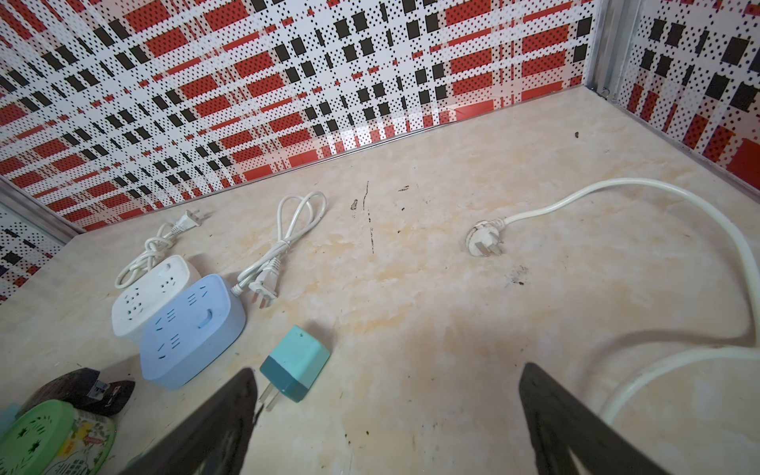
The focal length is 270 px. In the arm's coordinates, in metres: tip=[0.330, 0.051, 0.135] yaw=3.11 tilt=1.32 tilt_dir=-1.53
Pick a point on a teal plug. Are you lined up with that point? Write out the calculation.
Teal plug: pixel (291, 367)
Where the gripper would land if it went straight down: (436, 459)
Gap right in the picture ≈ -0.108 m
Gap up in the picture ≈ 0.058 m
Picture right, in the arm's axes = (cos(yaw), sin(yaw)) = (cos(3.11), sin(3.11)) = (-1.000, 0.032)
Picture up, in the arm's axes = (-sin(yaw), cos(yaw)) = (-0.032, -1.000)
Move = gap right · picture right + gap up · picture up = -0.108 · (-1.000, 0.032) + 0.058 · (-0.032, -1.000) = (0.106, -0.061) m
New position = tip + move = (0.330, 0.051) + (0.106, -0.061) = (0.436, -0.010) m
Distance to move = √(0.106² + (-0.061)²) = 0.122 m
Lined up (within 0.02 m)? 0.122 ≥ 0.02, so no
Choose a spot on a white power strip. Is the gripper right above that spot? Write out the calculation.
White power strip: pixel (172, 276)
Where the gripper would land if it went straight down: (436, 459)
Gap right in the picture ≈ -0.315 m
Gap up in the picture ≈ 0.191 m
Picture right, in the arm's axes = (cos(yaw), sin(yaw)) = (cos(3.11), sin(3.11)) = (-1.000, 0.032)
Picture up, in the arm's axes = (-sin(yaw), cos(yaw)) = (-0.032, -1.000)
Move = gap right · picture right + gap up · picture up = -0.315 · (-1.000, 0.032) + 0.191 · (-0.032, -1.000) = (0.309, -0.201) m
New position = tip + move = (0.330, 0.051) + (0.309, -0.201) = (0.639, -0.150) m
Distance to move = √(0.309² + (-0.201)²) = 0.369 m
Lined up (within 0.02 m)? 0.369 ≥ 0.02, so no
